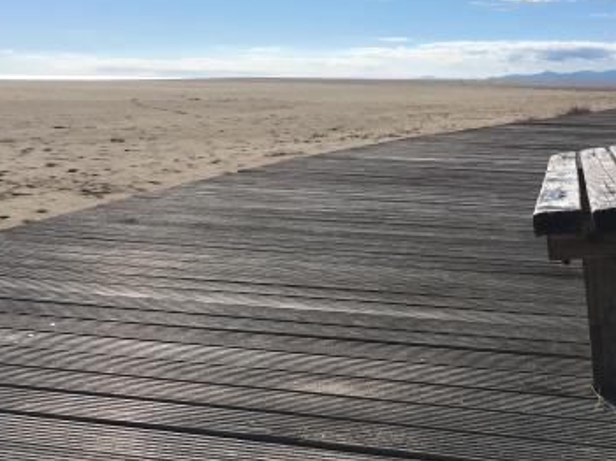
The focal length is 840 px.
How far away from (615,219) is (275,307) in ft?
5.61

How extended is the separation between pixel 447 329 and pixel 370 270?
3.41ft

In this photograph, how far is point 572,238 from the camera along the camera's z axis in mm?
2710

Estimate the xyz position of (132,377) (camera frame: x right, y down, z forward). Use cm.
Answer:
(-61, 51, 300)

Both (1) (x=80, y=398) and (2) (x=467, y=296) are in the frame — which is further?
(2) (x=467, y=296)

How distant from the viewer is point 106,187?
974cm

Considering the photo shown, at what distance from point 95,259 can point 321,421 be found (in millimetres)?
2450

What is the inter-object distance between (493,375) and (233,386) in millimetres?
909

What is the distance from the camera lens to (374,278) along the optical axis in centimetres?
431

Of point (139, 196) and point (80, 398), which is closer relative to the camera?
point (80, 398)

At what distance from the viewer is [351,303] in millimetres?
3870

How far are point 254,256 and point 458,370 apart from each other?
6.38ft

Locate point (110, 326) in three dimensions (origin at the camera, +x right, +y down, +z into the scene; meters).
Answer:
(-0.82, 0.40, 3.56)

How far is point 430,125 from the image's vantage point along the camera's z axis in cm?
2106

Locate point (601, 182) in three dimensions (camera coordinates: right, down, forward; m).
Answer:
(1.15, -0.19, 3.28)

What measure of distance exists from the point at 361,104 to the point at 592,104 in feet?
31.2

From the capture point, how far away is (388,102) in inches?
1503

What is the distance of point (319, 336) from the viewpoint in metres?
3.41

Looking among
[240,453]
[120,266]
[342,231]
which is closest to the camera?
[240,453]

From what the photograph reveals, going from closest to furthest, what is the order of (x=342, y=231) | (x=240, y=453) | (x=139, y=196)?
(x=240, y=453), (x=342, y=231), (x=139, y=196)

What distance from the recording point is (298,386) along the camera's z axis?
115 inches

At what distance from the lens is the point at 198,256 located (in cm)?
476

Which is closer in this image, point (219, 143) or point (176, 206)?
point (176, 206)
